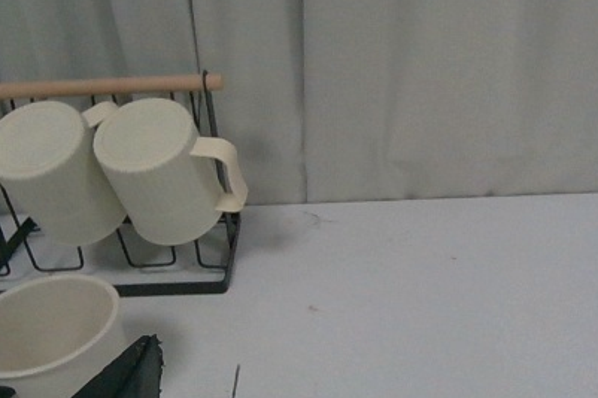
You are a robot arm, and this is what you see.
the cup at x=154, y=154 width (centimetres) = 8.7
